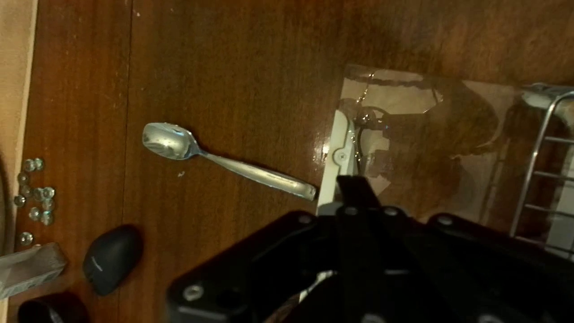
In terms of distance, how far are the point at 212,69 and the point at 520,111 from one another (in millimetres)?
287

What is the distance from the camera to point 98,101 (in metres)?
0.426

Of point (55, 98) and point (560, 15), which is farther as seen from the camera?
point (55, 98)

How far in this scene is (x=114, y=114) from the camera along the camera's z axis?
1.367ft

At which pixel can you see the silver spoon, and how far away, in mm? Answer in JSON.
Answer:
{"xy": [255, 172], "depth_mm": 335}

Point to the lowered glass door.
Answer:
(439, 139)

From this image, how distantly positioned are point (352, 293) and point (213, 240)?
319mm

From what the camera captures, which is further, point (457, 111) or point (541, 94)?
point (457, 111)

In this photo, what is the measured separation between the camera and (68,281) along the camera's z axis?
0.478m

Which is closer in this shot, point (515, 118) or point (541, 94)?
point (541, 94)

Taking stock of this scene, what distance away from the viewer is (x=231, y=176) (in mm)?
358

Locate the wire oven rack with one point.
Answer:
[533, 154]

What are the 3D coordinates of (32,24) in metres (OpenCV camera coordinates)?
(-0.358, -0.194, 0.460)

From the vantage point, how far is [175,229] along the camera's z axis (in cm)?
39.4

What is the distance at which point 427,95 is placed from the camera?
278mm

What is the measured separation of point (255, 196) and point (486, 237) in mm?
259

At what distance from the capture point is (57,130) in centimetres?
46.0

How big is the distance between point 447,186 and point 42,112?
52.8 cm

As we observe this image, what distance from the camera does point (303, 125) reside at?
1.057 feet

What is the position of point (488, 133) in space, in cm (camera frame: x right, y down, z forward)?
(15.8, -2.4, 26.2)
